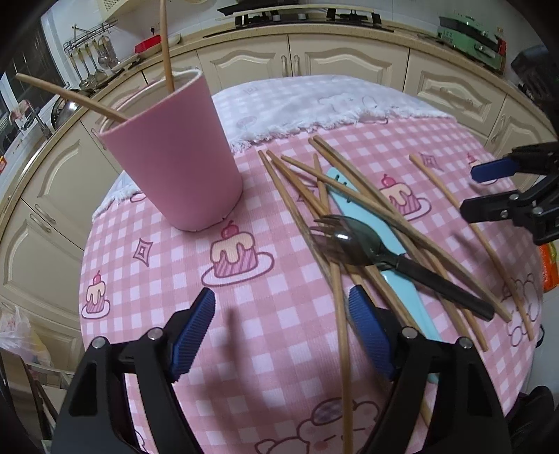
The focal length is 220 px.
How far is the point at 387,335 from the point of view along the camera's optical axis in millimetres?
68

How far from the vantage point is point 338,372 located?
0.352 feet

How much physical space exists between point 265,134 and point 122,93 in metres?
1.07

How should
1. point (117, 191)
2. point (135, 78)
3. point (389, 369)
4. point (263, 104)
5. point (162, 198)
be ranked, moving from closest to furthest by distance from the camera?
1. point (389, 369)
2. point (162, 198)
3. point (117, 191)
4. point (263, 104)
5. point (135, 78)

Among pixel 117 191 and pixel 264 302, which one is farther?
pixel 117 191

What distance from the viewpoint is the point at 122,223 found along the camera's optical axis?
0.19 m

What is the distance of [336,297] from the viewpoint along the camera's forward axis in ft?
0.42

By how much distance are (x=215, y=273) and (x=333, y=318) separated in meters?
0.09

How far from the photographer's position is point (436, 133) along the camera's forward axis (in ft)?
0.68

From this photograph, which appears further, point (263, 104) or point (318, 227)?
point (263, 104)

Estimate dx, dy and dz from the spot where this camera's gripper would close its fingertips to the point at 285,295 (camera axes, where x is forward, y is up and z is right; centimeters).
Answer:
(0.7, -0.6, 0.3)

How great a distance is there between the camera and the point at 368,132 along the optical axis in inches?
8.41

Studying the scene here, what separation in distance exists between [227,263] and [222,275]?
0.01 metres

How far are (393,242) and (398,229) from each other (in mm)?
13

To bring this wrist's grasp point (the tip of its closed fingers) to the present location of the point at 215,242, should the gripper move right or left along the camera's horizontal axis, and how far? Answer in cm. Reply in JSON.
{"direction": "left", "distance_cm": 5.1}

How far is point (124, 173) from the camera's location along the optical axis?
237 mm

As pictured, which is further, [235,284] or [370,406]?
[235,284]

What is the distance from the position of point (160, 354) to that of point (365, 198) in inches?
6.42

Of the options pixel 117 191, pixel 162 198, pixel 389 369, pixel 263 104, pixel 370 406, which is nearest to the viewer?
pixel 389 369

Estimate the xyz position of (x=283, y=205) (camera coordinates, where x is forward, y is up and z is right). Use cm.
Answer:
(17.4, 2.3, 0.2)

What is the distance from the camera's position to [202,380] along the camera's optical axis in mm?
111

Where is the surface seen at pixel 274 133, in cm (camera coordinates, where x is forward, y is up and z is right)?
(21.8, 11.0, -0.8)

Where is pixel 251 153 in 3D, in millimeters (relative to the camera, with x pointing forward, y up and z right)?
(214, 85, -32)

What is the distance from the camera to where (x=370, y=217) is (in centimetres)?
15.3

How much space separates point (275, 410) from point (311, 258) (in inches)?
4.18

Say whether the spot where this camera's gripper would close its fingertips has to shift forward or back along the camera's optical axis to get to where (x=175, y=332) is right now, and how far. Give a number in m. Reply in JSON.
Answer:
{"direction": "back", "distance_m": 0.059}

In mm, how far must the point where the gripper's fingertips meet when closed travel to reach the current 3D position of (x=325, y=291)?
29
